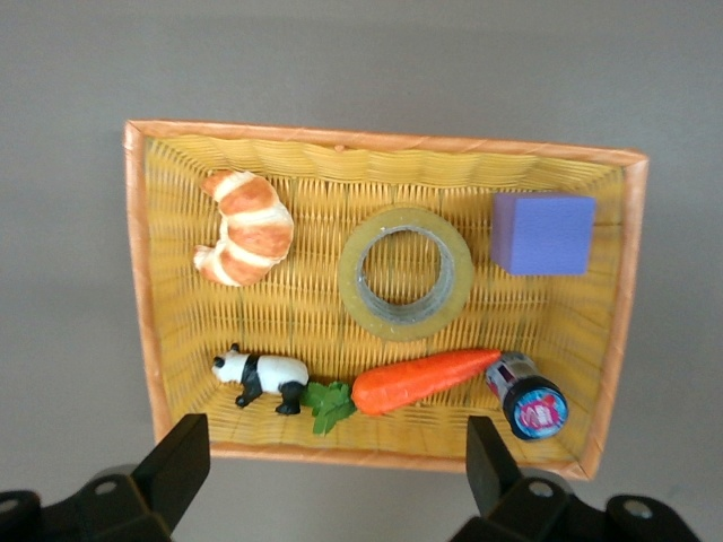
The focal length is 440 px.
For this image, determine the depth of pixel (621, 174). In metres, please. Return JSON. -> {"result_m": 0.335}
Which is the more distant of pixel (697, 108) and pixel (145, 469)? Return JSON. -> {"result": "pixel (697, 108)"}
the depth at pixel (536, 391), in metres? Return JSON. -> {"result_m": 0.348}
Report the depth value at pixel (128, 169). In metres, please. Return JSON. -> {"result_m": 0.331}
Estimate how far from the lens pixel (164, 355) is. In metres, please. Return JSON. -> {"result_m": 0.378}
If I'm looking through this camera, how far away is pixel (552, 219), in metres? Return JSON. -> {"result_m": 0.333}
